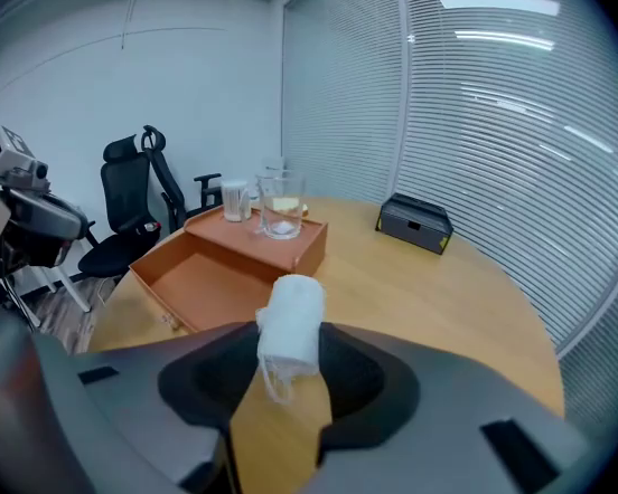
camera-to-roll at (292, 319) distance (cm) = 10
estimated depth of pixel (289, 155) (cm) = 136
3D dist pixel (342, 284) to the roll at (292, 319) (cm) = 21
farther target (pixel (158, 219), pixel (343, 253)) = pixel (158, 219)
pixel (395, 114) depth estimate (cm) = 62
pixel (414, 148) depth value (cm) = 62
